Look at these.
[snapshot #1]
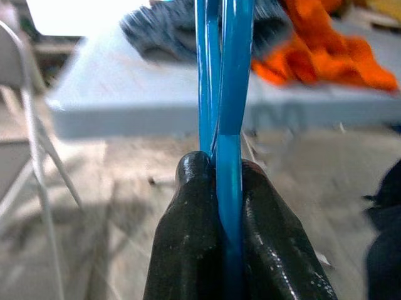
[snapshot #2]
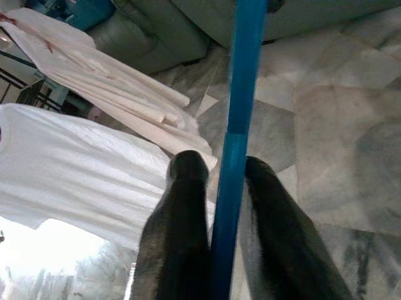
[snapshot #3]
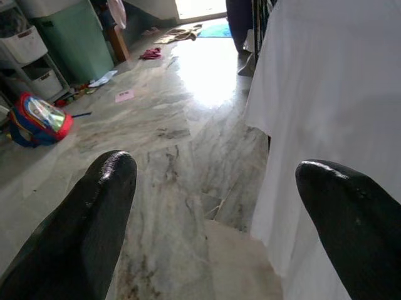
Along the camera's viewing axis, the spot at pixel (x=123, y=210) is 3.4 inches out.
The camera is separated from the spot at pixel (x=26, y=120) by 53.3 inches.
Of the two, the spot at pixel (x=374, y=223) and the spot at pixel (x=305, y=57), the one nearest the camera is the spot at pixel (x=374, y=223).
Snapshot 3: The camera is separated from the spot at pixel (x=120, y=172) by 3.3 inches.
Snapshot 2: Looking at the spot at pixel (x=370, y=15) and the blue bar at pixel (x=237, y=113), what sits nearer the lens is the blue bar at pixel (x=237, y=113).
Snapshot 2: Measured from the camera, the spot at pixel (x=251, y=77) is 2.6 inches away.
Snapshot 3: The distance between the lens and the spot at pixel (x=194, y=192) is 40.0 inches.
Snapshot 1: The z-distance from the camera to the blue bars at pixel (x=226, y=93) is 2.7 inches.
